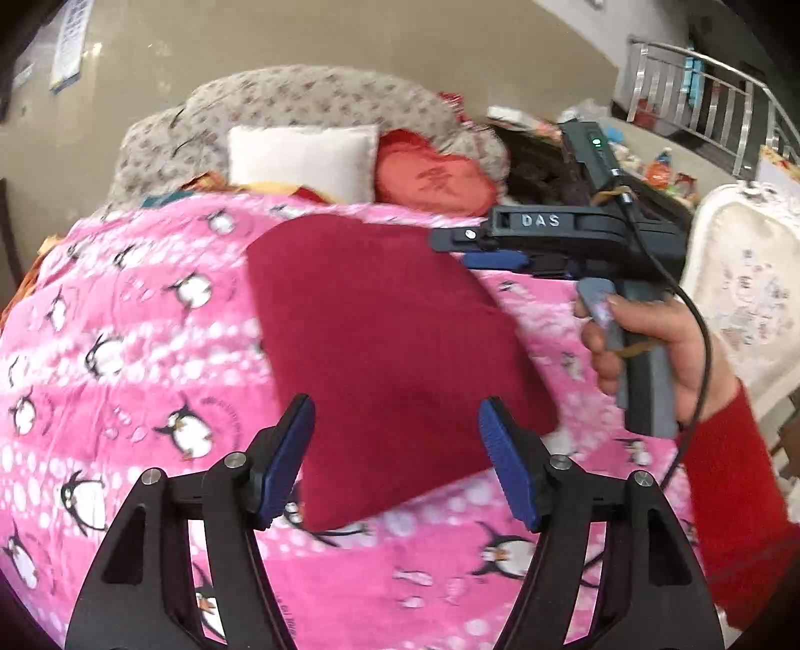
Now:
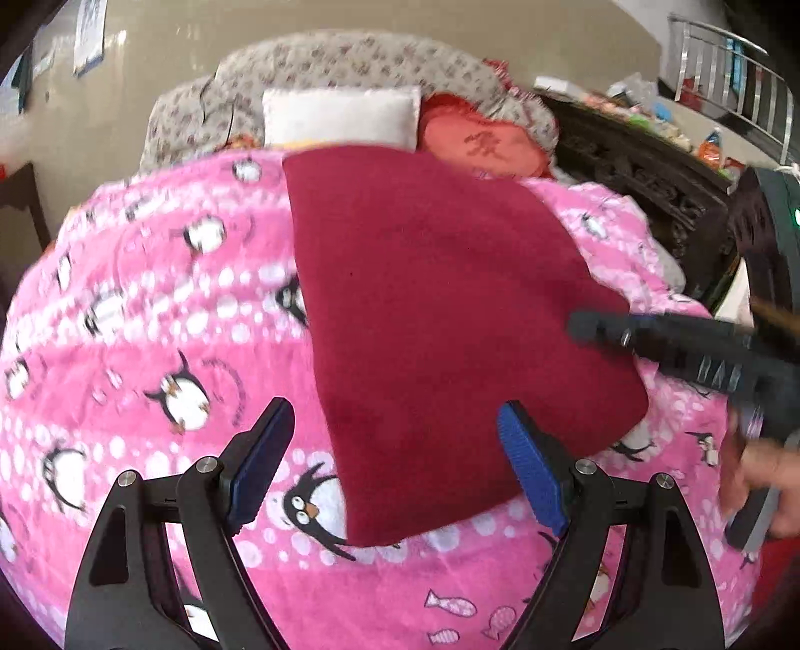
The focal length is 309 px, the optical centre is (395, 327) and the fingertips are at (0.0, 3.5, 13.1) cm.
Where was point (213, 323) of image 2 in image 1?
[207, 369]
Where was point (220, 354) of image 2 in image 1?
[216, 394]
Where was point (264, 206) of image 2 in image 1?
[242, 262]
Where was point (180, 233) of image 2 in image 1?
[170, 287]
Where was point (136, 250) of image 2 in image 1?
[131, 301]
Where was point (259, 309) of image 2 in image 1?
[245, 357]
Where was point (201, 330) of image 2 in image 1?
[198, 374]
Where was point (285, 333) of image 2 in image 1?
[269, 376]
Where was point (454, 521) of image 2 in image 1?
[409, 514]
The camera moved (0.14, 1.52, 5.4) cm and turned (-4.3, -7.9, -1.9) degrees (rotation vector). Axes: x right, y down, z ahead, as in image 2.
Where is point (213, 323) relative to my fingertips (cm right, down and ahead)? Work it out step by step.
In image 1: (207, 369)
Lens distortion: too large to triangulate
Depth by eye ~ 18.4 cm
Right of the camera ~ -12.4 cm
Down from the camera ~ -0.2 cm
Offset = (right, down, depth) - fingertips = (-12.4, -0.2, 18.4) - (0.0, 3.5, 13.1) = (-12.4, -3.7, 5.3) cm
Between the fingers? no
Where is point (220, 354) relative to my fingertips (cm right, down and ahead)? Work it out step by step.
In image 1: (216, 394)
Lens distortion: too large to triangulate
Depth by eye ~ 17.6 cm
Right of the camera ~ -11.3 cm
Down from the camera ~ 1.8 cm
Offset = (right, down, depth) - fingertips = (-11.3, 1.8, 17.6) - (0.0, 3.5, 13.1) = (-11.3, -1.7, 4.5) cm
Between the fingers? no
